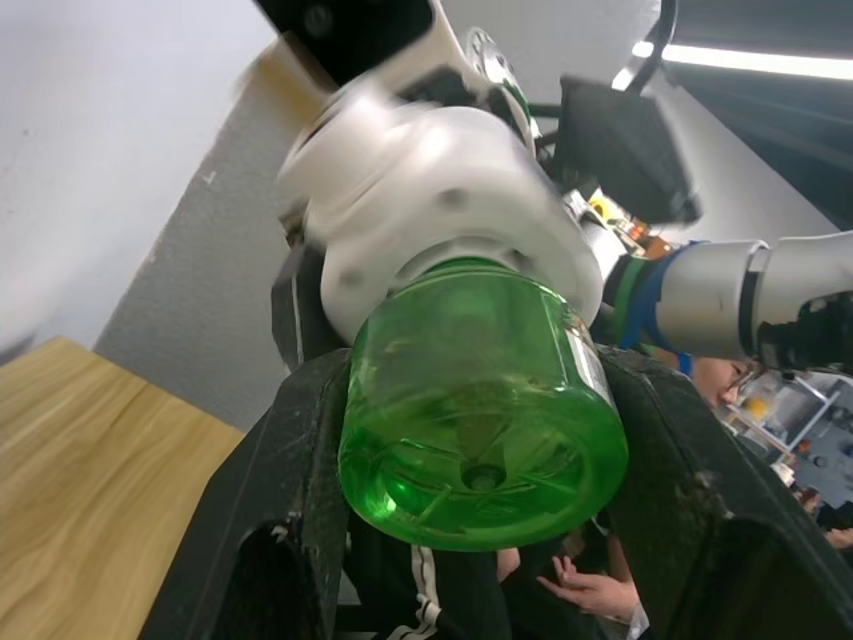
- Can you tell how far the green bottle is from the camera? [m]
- Along the camera's viewing axis, the green bottle is 0.072 metres out.
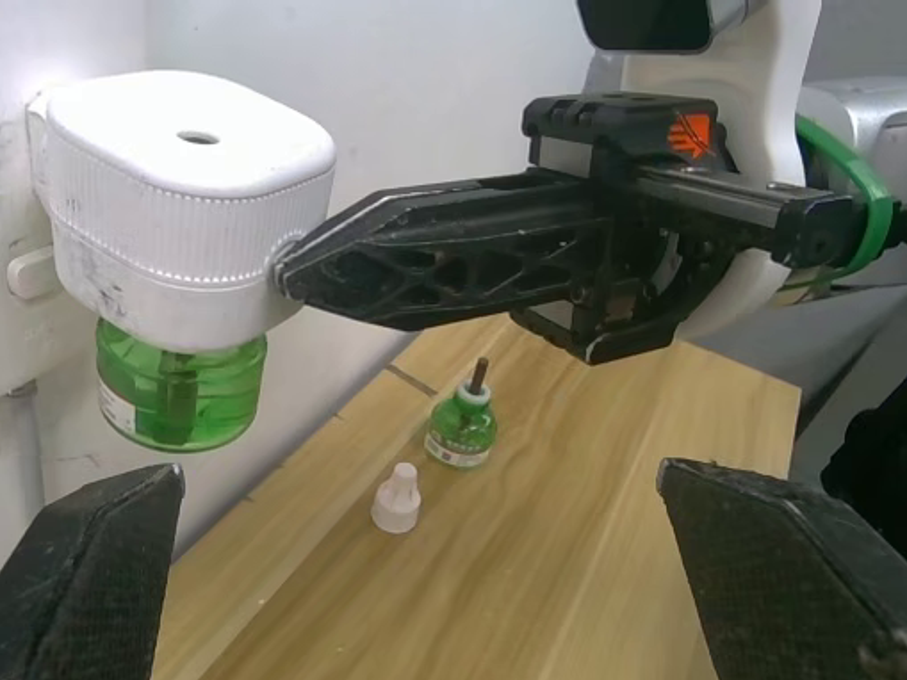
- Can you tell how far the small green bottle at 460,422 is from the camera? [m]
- Along the camera's viewing axis, the small green bottle at 460,422 is 0.448 metres out.
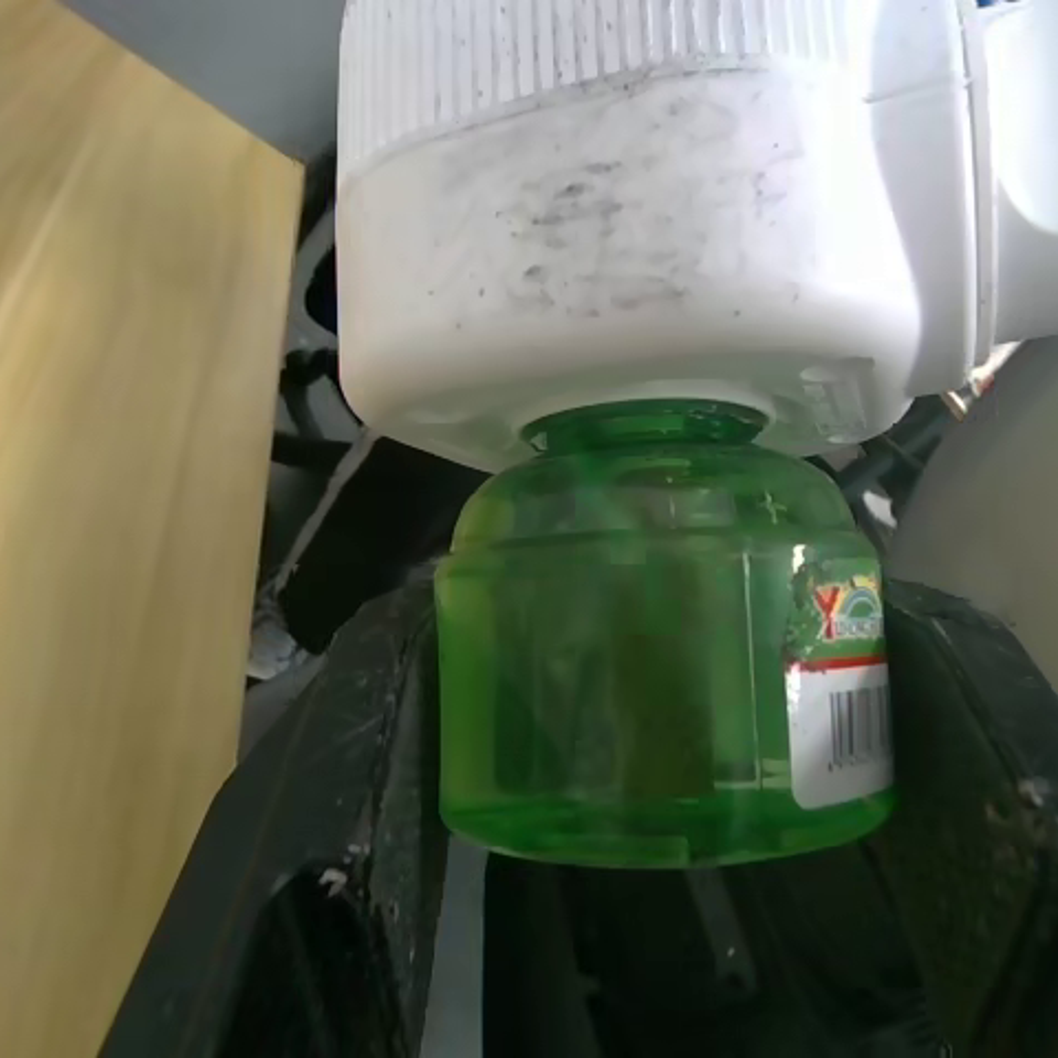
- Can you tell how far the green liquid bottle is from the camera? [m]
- Along the camera's viewing axis, the green liquid bottle is 0.069 metres out.
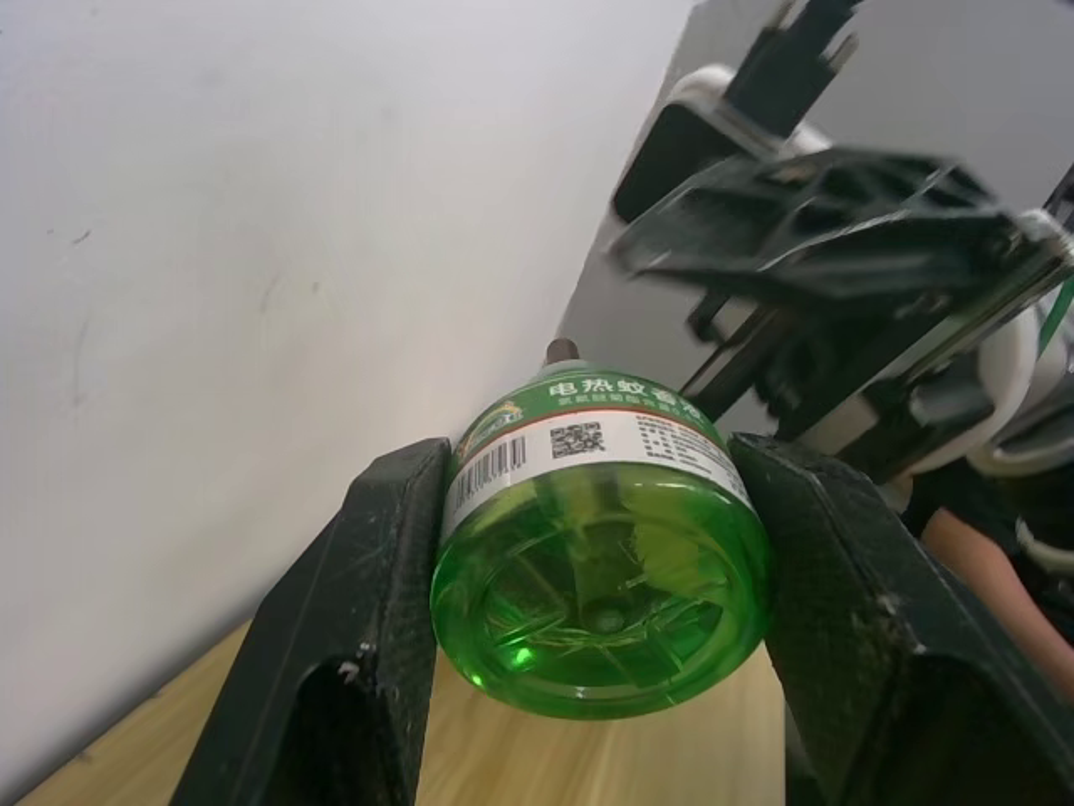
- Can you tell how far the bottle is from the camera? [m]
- Along the camera's viewing axis, the bottle is 0.076 metres out.
